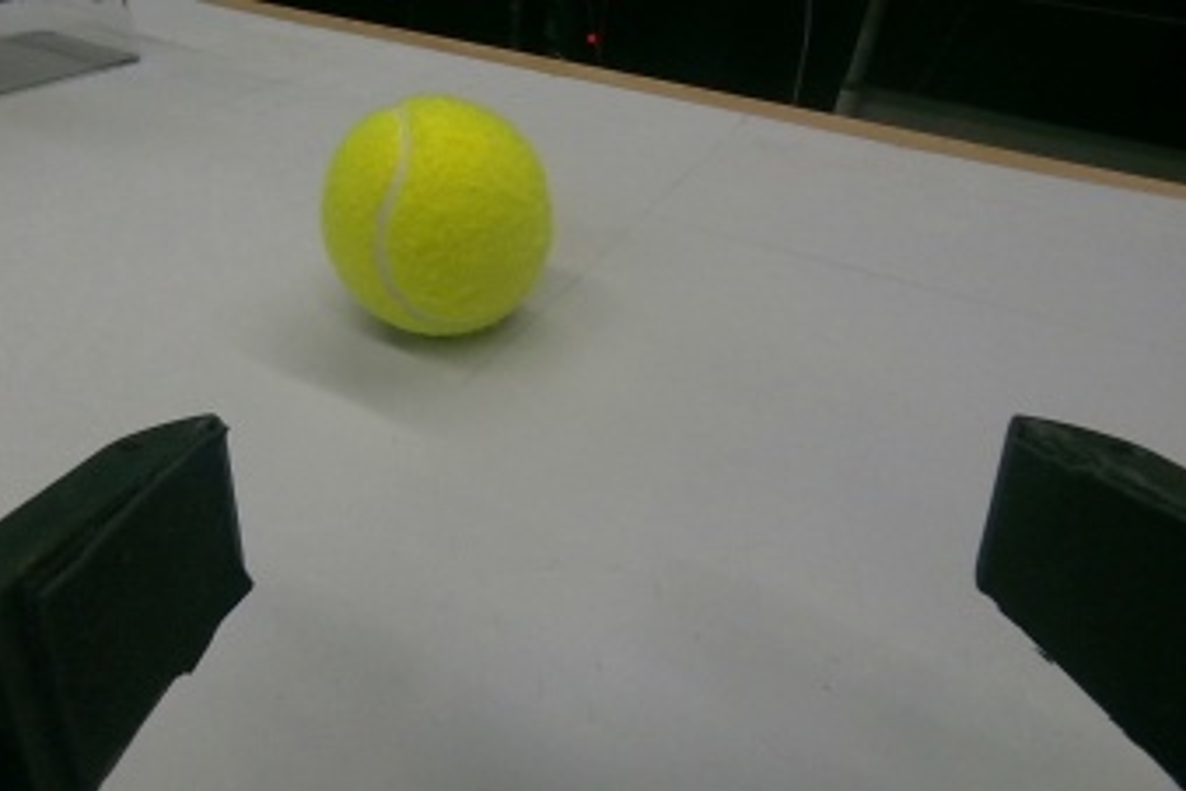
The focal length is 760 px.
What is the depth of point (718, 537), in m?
0.18
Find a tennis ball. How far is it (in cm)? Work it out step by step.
Location: (435, 187)
Endpoints: (437, 96), (437, 334)
Size in the image = 334 - 96 = 238 px
Actual size ≈ 6.3 cm
Distance from the camera = focal length × actual size / size in the image = 760 × 6.3 / 238 = 20.1 cm
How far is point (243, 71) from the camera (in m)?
0.43
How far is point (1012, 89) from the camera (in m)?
1.32
